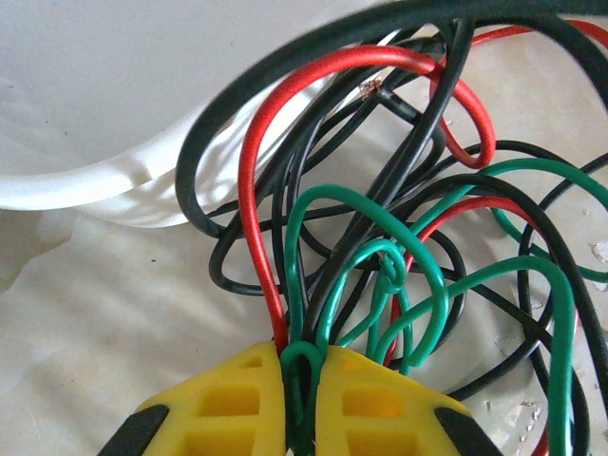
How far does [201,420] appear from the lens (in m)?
0.060

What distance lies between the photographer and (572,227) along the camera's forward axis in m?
0.126

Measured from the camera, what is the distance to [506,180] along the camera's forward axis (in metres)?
0.131

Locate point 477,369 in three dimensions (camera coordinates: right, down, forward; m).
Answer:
(0.057, 0.043, 0.117)

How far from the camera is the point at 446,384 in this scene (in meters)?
0.116

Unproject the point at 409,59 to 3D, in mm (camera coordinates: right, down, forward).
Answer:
(20, -31, 67)

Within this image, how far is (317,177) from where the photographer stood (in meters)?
0.135

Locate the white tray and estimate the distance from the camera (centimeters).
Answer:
(95, 180), 6.7 centimeters

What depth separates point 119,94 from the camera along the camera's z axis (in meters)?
0.146

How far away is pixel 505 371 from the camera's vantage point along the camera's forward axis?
0.114m

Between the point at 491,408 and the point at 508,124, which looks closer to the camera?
the point at 491,408

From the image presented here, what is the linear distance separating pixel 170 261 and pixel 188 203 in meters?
0.061

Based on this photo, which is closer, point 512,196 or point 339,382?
point 339,382

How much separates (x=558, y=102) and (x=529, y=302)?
7.7 centimetres

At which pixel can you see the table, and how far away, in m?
(95,313), 0.127 m

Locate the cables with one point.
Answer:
(389, 268)

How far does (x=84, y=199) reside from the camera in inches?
2.71

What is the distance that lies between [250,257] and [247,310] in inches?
0.70

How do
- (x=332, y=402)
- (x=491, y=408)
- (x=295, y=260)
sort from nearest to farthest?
(x=332, y=402) < (x=295, y=260) < (x=491, y=408)

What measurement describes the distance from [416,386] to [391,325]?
34mm
